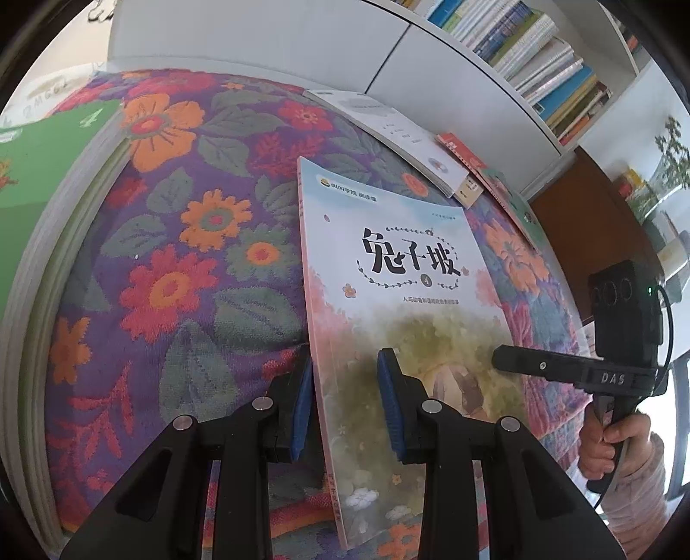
[request] What's the camera's distance to the black Chinese title at column 377, row 247 in centimeters?
[reply] about 16.7 cm
[request] which is deeper the white book at column 388, row 125 or the teal book at column 520, row 211
[reply] the teal book
[request] Less than 15 cm from the camera: is that where the flowered tablecloth at column 172, row 267 is?
[reply] yes
[request] Pick the farther one: pixel column 360, row 354 or pixel column 478, row 162.
[reply] pixel column 478, row 162
[request] Range to pixel column 516, row 112 in centimeters?
[reply] about 36.4 cm
[request] Which of these is closer to the viewer: pixel column 355, row 465 or pixel column 540, row 331?
[reply] pixel column 355, row 465
